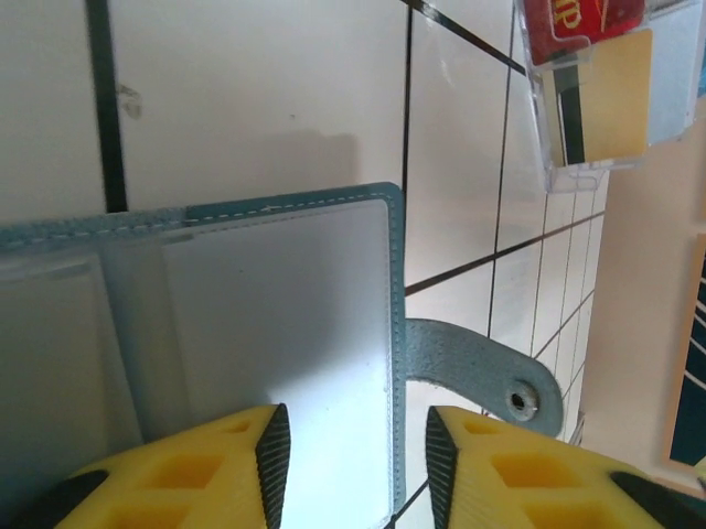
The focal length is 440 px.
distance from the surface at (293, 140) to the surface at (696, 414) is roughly 0.706 m
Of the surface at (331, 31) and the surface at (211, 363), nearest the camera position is the surface at (211, 363).
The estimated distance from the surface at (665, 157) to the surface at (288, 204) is 0.625 m.
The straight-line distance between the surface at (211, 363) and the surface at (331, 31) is 0.089 m.
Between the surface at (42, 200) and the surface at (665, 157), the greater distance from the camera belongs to the surface at (665, 157).
